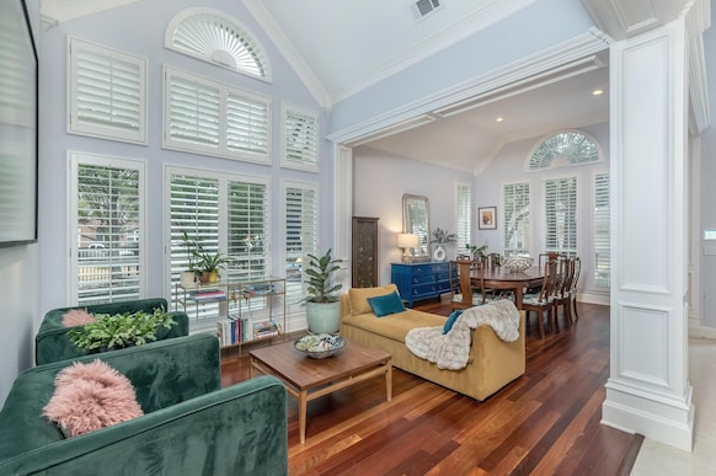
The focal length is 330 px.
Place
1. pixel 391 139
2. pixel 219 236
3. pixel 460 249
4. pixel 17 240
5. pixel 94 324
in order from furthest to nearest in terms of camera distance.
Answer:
pixel 460 249 → pixel 391 139 → pixel 219 236 → pixel 94 324 → pixel 17 240

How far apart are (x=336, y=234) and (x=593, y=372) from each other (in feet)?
11.7

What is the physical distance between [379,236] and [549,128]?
13.7 feet

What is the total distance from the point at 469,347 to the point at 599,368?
1.67 metres

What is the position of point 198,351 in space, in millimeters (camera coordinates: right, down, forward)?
(-873, 626, 1858)

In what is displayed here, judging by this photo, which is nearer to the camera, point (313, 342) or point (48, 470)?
point (48, 470)

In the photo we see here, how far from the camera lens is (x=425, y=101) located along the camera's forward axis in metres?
3.70

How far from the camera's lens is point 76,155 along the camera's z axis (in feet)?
10.9

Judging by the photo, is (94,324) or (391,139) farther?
(391,139)

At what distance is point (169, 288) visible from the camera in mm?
3808

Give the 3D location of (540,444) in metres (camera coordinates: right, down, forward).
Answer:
(1.18, 1.33, 2.07)

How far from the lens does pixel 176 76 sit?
3.90 m

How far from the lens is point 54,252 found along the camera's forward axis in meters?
3.23

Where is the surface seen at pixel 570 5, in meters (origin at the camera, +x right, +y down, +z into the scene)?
(1.63, -1.78, 2.53)

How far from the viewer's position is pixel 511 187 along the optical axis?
7.50 metres

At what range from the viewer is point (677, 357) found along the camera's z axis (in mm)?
2052

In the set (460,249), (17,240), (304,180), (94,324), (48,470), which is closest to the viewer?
(48,470)

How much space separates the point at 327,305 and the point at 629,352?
10.2 feet

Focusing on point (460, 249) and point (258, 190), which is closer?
point (258, 190)

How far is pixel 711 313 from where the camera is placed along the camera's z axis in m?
4.10

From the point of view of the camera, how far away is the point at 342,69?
465cm

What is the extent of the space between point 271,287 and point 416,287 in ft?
9.32

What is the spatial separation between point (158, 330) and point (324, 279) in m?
2.40
